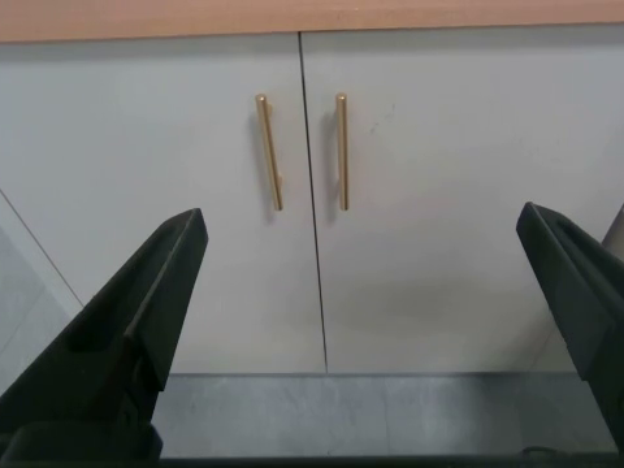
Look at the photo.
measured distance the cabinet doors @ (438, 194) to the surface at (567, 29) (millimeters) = 210
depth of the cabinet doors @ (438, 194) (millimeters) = 511
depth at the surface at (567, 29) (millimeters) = 373
